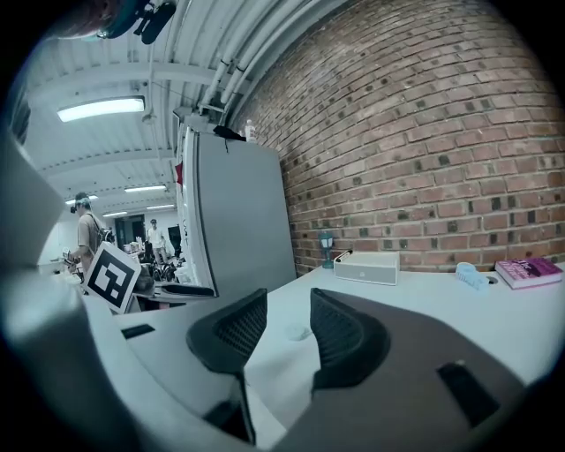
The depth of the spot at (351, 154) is 53.7 centimetres.
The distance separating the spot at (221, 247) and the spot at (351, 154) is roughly 73.0 centimetres.
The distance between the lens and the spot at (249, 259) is 64.1 centimetres.
